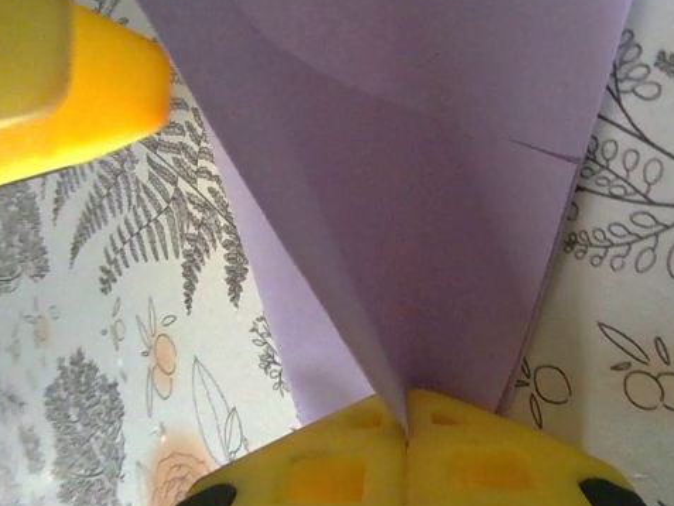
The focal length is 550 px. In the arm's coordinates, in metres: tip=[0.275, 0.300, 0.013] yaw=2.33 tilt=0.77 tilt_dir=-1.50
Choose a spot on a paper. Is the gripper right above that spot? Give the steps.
Paper: at (390, 40)
Where the gripper would land: (416, 414)
Gap right in the picture ≈ 0.002 m
Gap up in the picture ≈ 0.063 m
Picture right, in the arm's axes = (cos(yaw), sin(yaw)) = (cos(2.33), sin(2.33)) = (-0.688, 0.725)
Picture up, in the arm's axes = (-sin(yaw), cos(yaw)) = (-0.725, -0.688)
Move = gap right · picture right + gap up · picture up = 0.002 · (-0.688, 0.725) + 0.063 · (-0.725, -0.688) = (-0.047, -0.042) m
Goal = tip + move = (0.275, 0.300) + (-0.047, -0.042) = (0.228, 0.258) m
Length of the move = √((-0.047)² + (-0.042)²) = 0.063 m
Lined up (within 0.02 m)? 0.063 ≥ 0.02, so no
